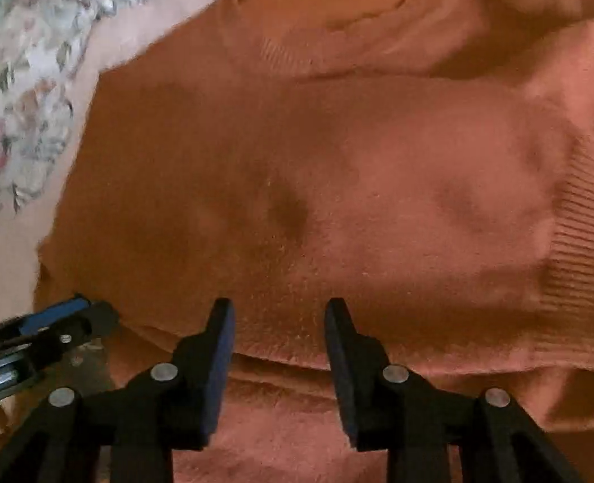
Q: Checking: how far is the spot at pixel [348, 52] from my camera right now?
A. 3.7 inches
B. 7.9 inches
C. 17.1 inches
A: B.
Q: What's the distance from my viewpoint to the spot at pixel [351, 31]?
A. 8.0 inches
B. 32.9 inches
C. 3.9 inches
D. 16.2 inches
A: A.
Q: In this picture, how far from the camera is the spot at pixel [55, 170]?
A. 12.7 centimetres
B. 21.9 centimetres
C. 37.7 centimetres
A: C.
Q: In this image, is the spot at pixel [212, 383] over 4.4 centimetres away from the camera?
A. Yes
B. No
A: A.
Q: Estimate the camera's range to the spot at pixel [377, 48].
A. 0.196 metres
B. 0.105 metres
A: A.
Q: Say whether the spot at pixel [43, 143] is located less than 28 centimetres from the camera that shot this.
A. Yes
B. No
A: B.
